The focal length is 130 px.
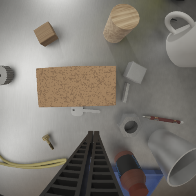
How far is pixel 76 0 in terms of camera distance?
199mm

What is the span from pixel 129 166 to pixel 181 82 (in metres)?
0.196

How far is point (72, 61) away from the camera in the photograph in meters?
0.220

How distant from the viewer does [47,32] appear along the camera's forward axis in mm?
182

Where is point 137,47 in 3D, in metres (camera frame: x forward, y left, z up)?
(0.223, -0.071, 0.090)

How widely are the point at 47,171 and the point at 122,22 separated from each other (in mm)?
315

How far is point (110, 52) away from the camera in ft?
0.728

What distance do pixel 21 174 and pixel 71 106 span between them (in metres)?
0.240

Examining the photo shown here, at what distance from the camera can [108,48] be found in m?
0.220

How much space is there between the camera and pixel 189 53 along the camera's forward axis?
16.7cm

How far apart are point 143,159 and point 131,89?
0.163 m

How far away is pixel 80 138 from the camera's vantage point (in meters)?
0.247

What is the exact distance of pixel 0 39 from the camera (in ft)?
0.654

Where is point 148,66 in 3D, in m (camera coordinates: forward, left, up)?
(0.231, -0.092, 0.058)

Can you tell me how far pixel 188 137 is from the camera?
27.0cm

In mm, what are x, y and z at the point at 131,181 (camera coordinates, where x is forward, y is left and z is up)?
(180, -52, -132)
